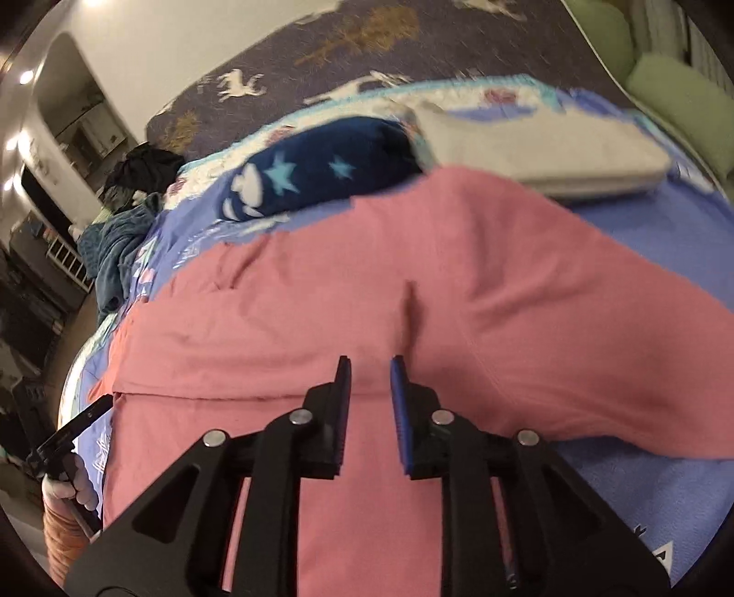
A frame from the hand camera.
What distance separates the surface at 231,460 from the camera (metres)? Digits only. 0.063
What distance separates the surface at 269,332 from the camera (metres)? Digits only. 0.201
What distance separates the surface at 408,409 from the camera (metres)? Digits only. 0.086
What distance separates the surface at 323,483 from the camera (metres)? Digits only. 0.126
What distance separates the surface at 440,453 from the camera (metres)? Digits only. 0.069
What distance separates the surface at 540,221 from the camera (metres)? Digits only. 0.153
